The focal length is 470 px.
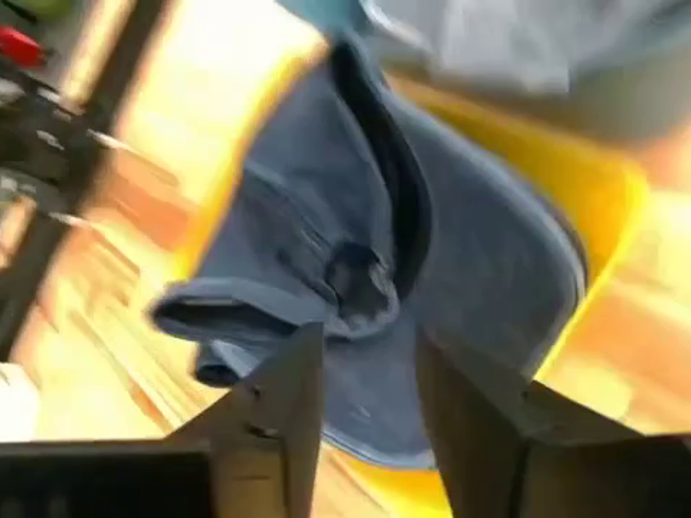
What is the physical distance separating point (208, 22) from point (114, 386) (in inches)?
15.01

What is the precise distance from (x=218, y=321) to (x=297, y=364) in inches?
6.17

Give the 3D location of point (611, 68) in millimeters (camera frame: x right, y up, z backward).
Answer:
(113, 81, -200)

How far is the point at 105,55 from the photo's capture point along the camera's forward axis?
21.55 inches

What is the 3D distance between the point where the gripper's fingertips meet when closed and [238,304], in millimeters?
131

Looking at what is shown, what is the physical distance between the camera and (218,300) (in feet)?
0.74

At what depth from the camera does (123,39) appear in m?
0.54

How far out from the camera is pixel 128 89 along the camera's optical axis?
535 mm

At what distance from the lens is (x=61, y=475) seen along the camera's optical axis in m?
0.03

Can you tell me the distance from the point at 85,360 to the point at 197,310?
1.080 feet

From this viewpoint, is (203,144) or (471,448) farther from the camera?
(203,144)

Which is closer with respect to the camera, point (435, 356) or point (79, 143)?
point (435, 356)

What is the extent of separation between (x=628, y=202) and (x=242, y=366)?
0.21 metres

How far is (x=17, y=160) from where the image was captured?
497mm

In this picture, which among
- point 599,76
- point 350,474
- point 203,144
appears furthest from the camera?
point 203,144

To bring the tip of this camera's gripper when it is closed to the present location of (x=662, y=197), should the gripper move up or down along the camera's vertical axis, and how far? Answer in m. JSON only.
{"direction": "up", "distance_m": 0.050}

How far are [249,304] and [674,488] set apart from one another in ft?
0.66

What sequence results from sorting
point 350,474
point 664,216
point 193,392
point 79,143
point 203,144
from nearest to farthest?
point 664,216 → point 350,474 → point 193,392 → point 203,144 → point 79,143

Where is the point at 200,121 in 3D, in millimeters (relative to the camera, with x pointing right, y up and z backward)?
(-143, 135, -453)

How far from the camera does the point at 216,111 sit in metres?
0.44

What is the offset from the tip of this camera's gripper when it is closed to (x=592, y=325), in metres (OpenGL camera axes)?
(0.121, -0.016, -0.135)

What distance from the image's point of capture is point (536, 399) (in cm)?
6.8

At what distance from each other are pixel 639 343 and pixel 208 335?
21.3cm

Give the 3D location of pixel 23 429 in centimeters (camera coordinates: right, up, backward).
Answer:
(-36.1, -19.1, -50.6)

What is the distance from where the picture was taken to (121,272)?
0.47m

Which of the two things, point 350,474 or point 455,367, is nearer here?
point 455,367

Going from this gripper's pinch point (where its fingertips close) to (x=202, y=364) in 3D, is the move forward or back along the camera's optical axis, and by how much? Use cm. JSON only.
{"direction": "forward", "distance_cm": 12.7}
